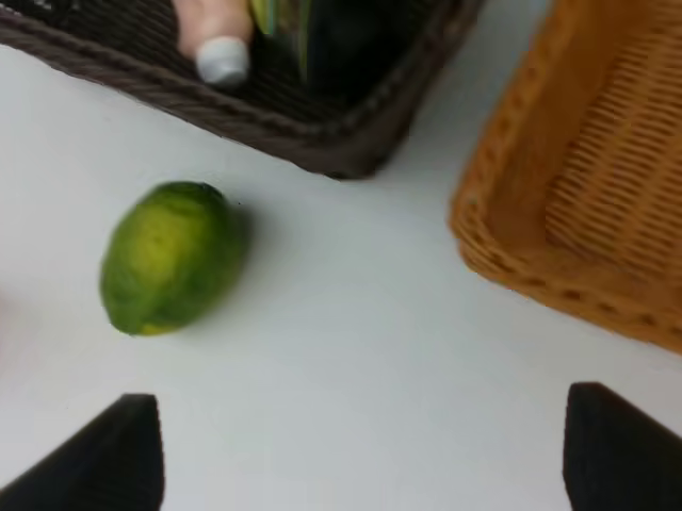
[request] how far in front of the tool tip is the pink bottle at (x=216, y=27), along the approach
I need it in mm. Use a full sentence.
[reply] Depth-wise, along the approach, the pink bottle at (x=216, y=27) lies in front of the fingers by 287 millimetres.
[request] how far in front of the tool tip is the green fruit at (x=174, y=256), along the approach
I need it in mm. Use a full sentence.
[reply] Depth-wise, along the approach, the green fruit at (x=174, y=256) lies in front of the fingers by 184 millimetres.
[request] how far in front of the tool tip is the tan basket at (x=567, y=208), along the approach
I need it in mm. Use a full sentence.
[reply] Depth-wise, along the approach, the tan basket at (x=567, y=208) lies in front of the fingers by 208 millimetres.
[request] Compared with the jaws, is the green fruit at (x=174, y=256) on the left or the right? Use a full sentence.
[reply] Compared with the jaws, the green fruit at (x=174, y=256) is off to the left.
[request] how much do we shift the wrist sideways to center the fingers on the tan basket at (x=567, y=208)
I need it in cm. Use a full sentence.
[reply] The sideways correction needed to align the end effector with the tan basket at (x=567, y=208) is 10.9 centimetres right.
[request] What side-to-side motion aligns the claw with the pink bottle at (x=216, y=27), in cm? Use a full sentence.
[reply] In the left-right direction, the pink bottle at (x=216, y=27) is displaced from the claw by 7.3 centimetres left.
